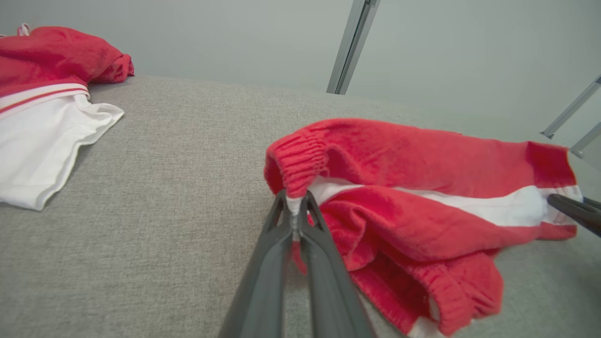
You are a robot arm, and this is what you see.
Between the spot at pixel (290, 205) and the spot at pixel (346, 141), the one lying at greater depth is the spot at pixel (346, 141).
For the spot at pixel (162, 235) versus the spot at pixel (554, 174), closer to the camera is the spot at pixel (162, 235).
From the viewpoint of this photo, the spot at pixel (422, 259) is eleven centimetres away.
